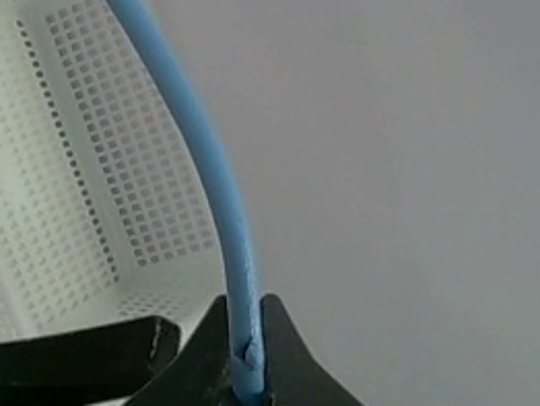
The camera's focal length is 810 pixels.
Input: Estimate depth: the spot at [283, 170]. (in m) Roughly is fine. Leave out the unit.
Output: 0.71
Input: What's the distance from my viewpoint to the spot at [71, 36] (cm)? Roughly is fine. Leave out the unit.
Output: 73
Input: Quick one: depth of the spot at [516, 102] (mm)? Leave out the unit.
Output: 606
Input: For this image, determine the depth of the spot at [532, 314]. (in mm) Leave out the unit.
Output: 638
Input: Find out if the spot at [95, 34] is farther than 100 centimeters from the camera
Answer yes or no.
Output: No
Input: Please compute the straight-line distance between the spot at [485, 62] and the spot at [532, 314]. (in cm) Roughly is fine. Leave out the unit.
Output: 20
